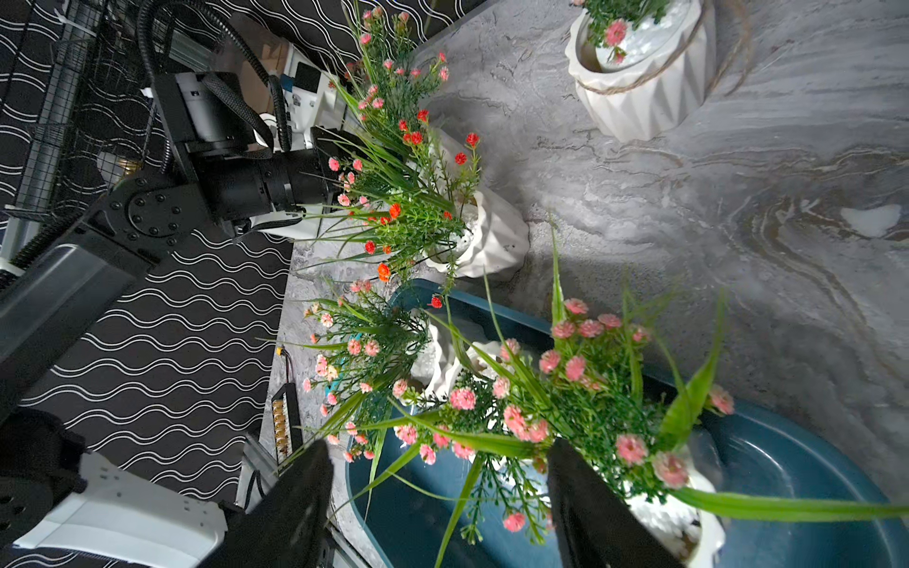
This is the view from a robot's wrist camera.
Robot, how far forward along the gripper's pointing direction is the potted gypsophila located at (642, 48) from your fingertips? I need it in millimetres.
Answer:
195
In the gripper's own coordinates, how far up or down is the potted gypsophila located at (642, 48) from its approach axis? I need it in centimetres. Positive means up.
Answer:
+12.2
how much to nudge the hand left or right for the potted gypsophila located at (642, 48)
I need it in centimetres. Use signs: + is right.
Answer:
+13.3
